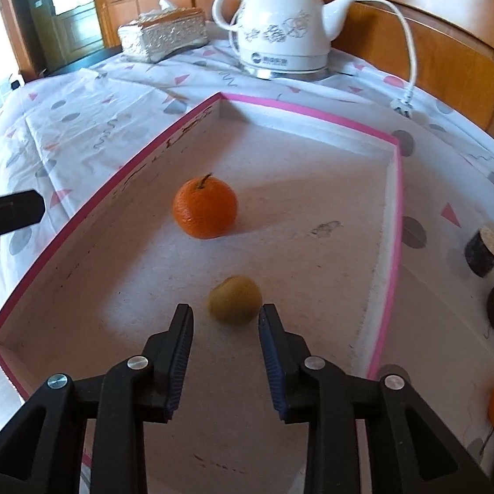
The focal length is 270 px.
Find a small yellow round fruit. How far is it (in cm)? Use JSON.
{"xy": [234, 302], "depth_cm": 13.0}
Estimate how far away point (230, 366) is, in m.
0.128
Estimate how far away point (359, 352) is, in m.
0.120
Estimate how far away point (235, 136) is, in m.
0.246
